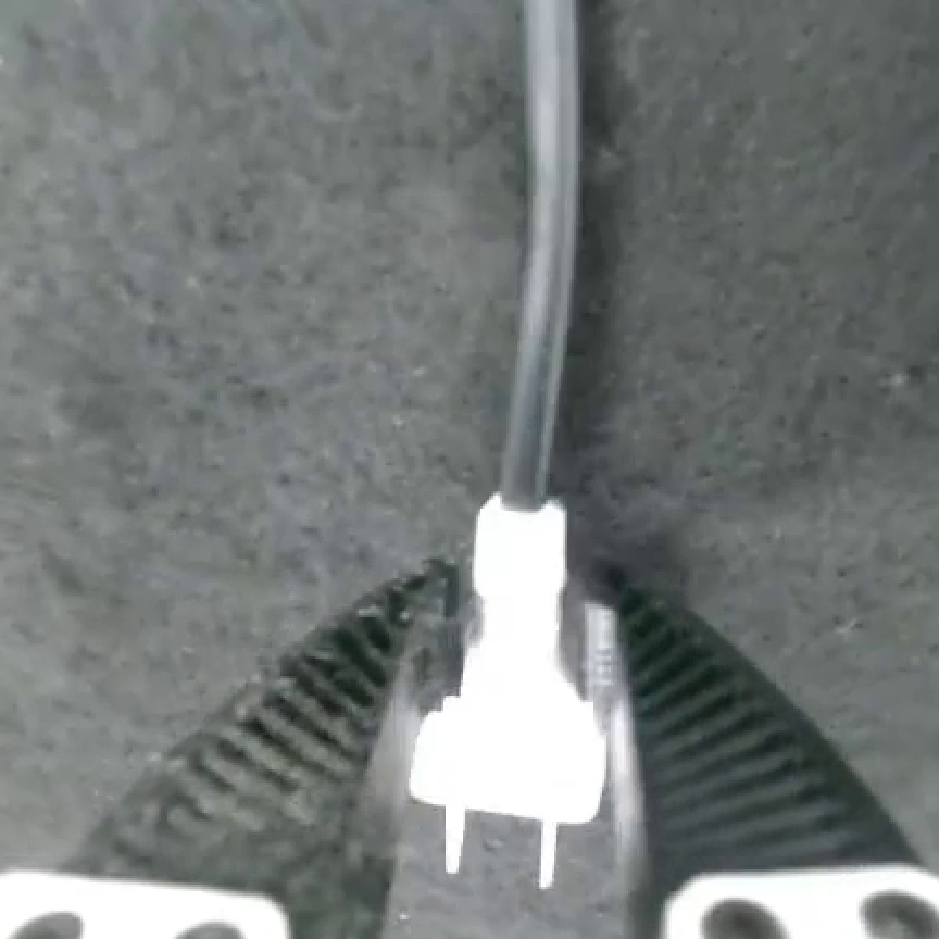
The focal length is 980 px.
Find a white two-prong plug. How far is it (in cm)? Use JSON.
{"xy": [514, 746], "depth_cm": 12.2}
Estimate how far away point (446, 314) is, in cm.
11.3
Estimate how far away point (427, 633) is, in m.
0.113
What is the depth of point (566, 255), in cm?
10.4
